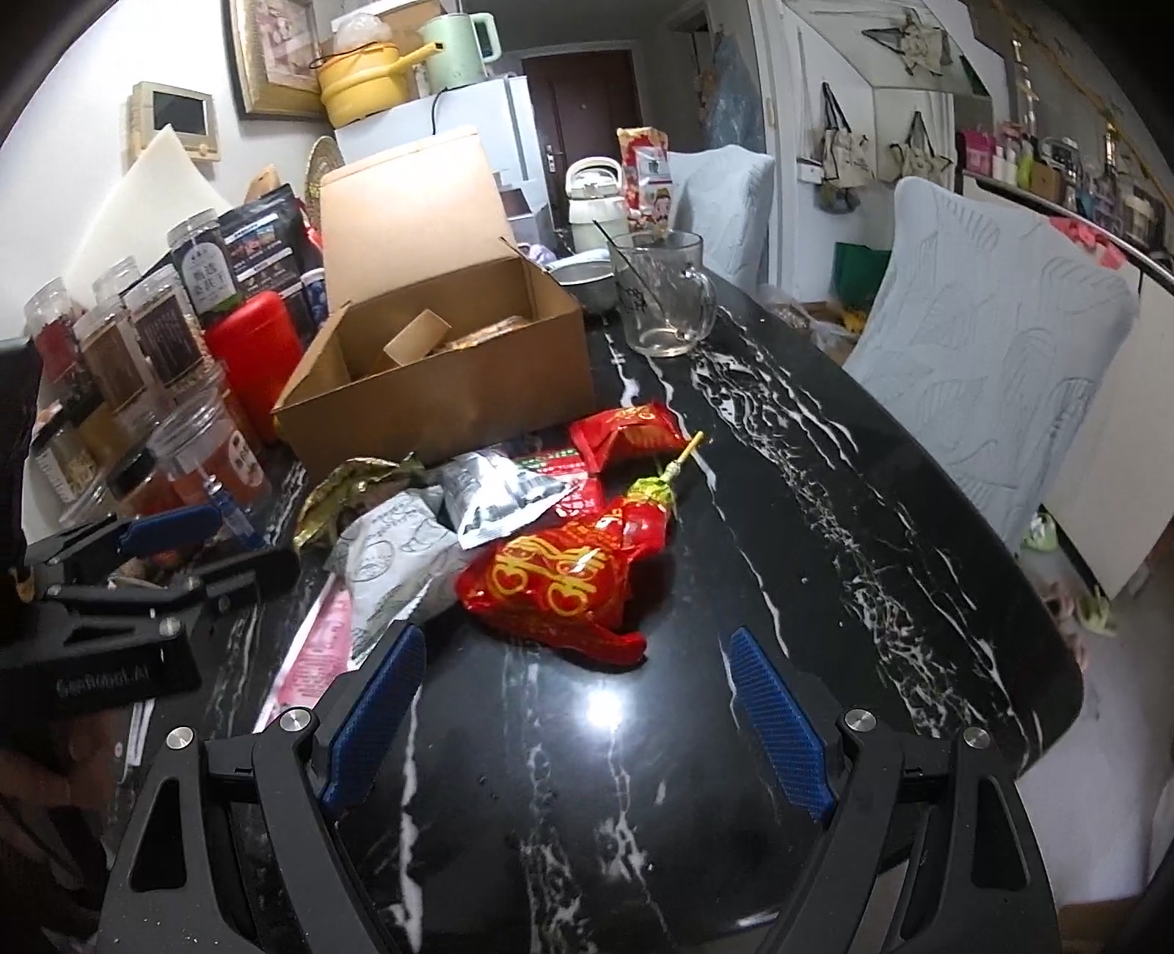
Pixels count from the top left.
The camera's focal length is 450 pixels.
### Which of the crinkled red foil packet at x=552, y=588 or the smaller red snack packet at x=605, y=439 could the wrist camera touch with a longer straight move?
the smaller red snack packet

### If you cropped rows off the top of the photo one at a time, which of the smaller red snack packet at x=605, y=439 or the white kettle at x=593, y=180 would disappear first?
the white kettle

### Assuming the smaller red snack packet at x=605, y=439 and the white kettle were identical in real size, which would cover more pixels, the smaller red snack packet at x=605, y=439 or the white kettle?
the smaller red snack packet

### Is the claim 'the white kettle is nearer the camera than the crinkled red foil packet at x=552, y=588' false?
yes

### Would a sleeve tailored to the white kettle be too loose on the smaller red snack packet at x=605, y=439?
yes

### Should a claim that the smaller red snack packet at x=605, y=439 takes up less space than the white kettle be corrected?
no

